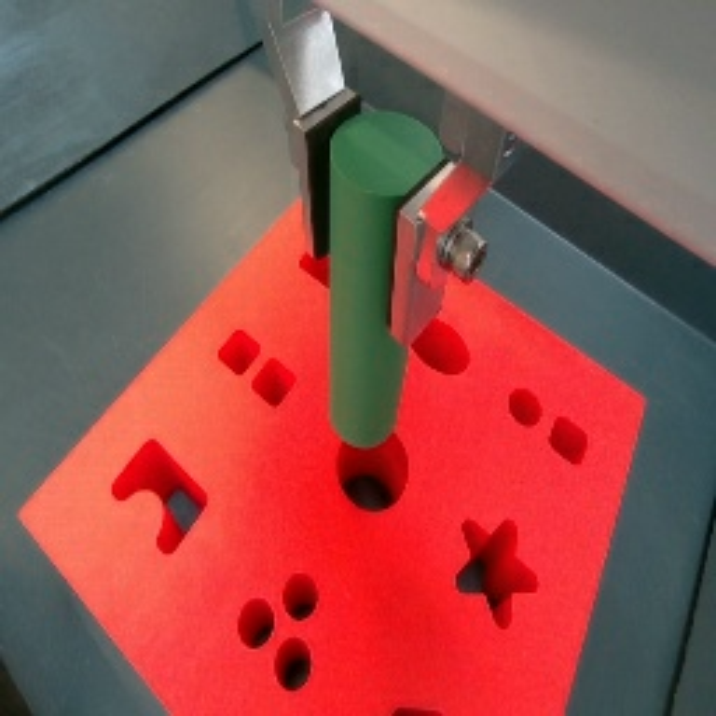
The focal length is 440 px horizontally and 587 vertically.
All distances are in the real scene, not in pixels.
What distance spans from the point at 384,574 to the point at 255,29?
43.9 cm

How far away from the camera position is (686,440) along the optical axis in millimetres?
289

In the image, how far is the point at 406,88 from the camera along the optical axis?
40.0 centimetres

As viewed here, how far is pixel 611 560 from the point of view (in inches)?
9.91

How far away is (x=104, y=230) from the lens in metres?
0.341

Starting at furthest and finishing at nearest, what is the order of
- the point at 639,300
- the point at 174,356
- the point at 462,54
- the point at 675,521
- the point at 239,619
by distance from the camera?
the point at 639,300 > the point at 675,521 > the point at 174,356 > the point at 239,619 > the point at 462,54

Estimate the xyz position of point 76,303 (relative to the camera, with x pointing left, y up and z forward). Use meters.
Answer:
(0.195, 0.029, 0.309)

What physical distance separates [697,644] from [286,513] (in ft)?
0.725

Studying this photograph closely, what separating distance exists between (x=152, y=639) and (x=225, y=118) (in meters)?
0.345

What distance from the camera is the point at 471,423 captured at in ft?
0.751

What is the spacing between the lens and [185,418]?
22.1 cm

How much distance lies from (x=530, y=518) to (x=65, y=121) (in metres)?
0.412

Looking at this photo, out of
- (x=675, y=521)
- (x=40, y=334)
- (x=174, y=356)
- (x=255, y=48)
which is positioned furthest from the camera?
(x=255, y=48)

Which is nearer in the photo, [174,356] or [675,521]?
[174,356]

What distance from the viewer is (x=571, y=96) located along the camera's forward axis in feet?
0.209

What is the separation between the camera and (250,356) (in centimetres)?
25.4

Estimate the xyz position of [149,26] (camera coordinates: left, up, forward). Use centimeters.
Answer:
(18.5, 23.0, 39.9)

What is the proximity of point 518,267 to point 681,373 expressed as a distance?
0.127m

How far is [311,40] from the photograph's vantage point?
12.2 centimetres

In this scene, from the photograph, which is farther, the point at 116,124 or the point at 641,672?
the point at 116,124

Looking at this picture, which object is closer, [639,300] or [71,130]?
[639,300]

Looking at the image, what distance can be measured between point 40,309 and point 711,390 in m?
0.478

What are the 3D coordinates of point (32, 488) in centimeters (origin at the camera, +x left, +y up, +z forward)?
(18.5, -5.7, 25.2)
